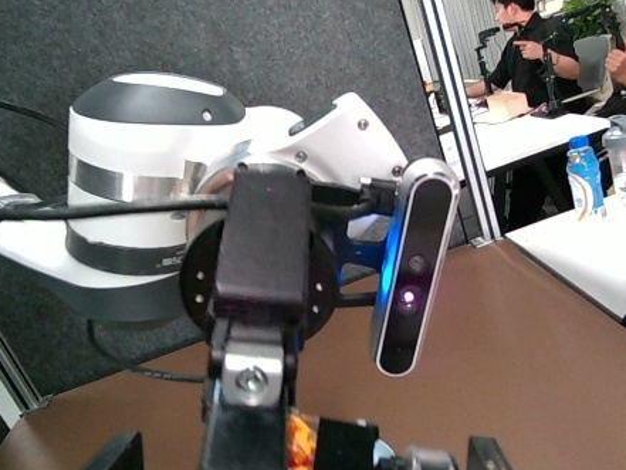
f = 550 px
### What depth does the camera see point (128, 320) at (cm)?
39.4

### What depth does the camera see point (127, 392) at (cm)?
123.4

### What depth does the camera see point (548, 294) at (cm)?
100.2

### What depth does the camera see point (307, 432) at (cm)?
20.6

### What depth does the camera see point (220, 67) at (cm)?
123.8

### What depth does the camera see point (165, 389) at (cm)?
118.4

